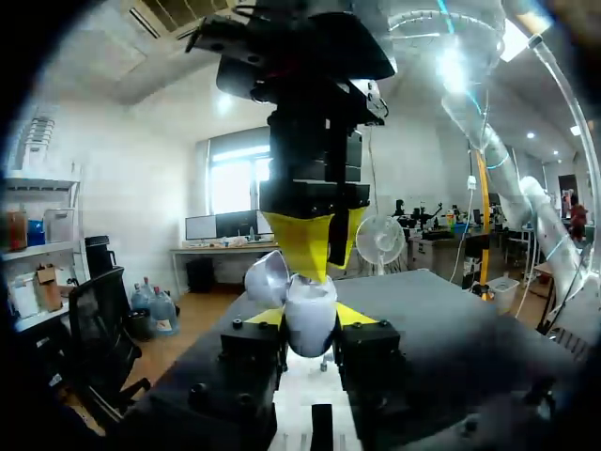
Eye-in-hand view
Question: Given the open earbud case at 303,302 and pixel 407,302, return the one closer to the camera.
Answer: the open earbud case at 303,302

